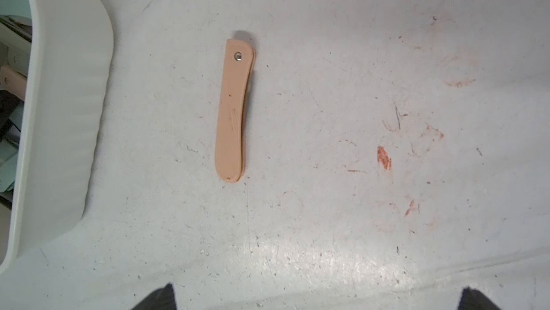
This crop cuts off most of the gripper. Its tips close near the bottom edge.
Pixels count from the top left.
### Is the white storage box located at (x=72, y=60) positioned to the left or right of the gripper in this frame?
left

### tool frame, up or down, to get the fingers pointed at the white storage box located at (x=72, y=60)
up

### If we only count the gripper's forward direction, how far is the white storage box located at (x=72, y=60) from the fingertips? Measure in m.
approx. 0.15 meters

